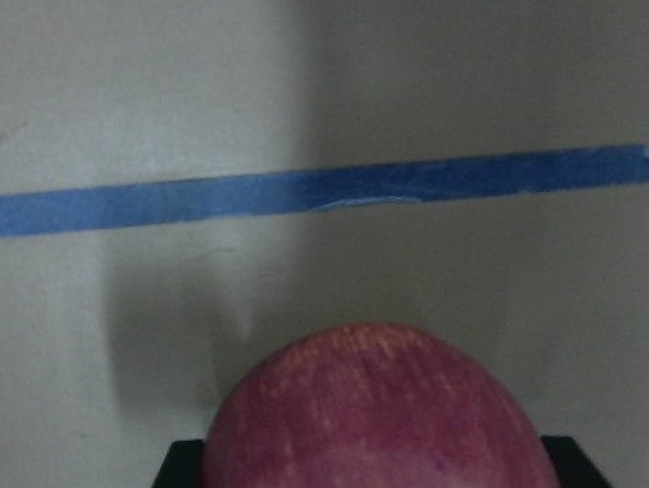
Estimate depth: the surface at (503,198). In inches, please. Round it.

roughly 6 inches

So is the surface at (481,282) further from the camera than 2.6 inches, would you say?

yes

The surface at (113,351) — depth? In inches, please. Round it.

roughly 6 inches

